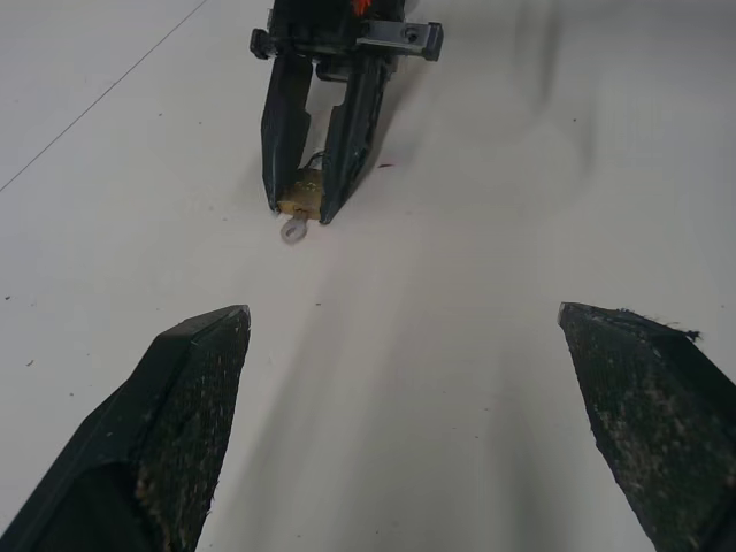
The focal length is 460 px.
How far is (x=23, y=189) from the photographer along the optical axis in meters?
0.258

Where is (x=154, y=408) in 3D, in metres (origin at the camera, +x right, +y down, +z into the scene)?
(-0.029, 0.018, 0.061)

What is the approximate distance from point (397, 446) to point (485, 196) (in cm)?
11.6

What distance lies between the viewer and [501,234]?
0.193m

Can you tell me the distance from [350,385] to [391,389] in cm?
1.5

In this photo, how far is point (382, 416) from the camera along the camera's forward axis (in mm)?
159

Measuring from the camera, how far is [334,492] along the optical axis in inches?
5.78

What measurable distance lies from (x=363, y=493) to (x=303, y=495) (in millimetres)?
20

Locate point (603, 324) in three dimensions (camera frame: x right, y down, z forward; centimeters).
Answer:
(4.4, 0.9, 8.5)

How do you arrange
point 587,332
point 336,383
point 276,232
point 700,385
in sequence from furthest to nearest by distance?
1. point 276,232
2. point 336,383
3. point 587,332
4. point 700,385

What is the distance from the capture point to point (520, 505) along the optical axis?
0.135m

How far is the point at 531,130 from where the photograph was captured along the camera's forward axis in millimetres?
223

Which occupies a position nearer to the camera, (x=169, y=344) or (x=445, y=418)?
(x=169, y=344)

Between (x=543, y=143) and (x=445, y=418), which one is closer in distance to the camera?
(x=445, y=418)

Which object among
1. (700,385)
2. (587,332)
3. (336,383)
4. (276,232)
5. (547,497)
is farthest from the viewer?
(276,232)

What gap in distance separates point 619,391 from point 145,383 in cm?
7.8

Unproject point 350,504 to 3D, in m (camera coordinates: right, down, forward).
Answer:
(-0.006, 0.072, 0.144)

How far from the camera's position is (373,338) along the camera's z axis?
17.6cm

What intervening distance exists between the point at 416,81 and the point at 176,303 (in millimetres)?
175

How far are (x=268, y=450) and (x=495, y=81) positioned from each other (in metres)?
0.216

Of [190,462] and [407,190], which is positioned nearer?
[190,462]

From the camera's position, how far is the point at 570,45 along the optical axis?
0.251 m

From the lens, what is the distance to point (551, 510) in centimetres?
13.2
